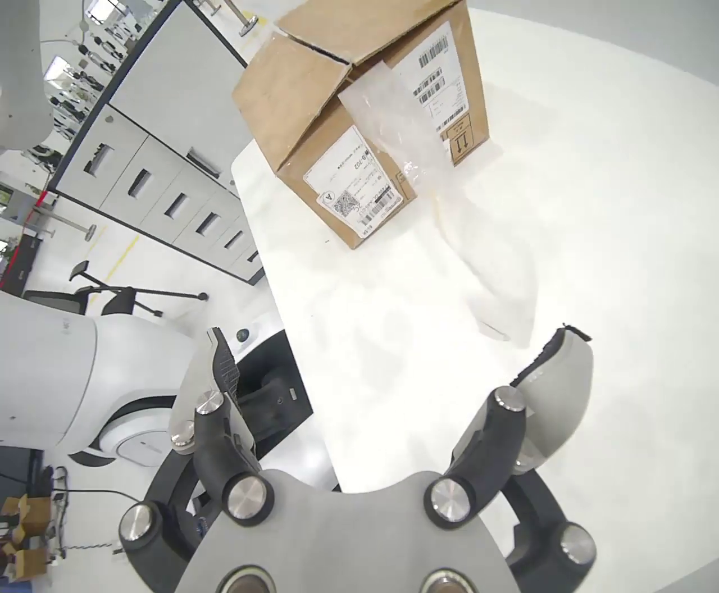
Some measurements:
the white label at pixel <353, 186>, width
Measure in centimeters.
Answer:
8.4 cm
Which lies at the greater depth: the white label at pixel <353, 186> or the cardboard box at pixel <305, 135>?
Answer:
The white label
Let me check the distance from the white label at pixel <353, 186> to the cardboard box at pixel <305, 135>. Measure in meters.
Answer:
0.082 m
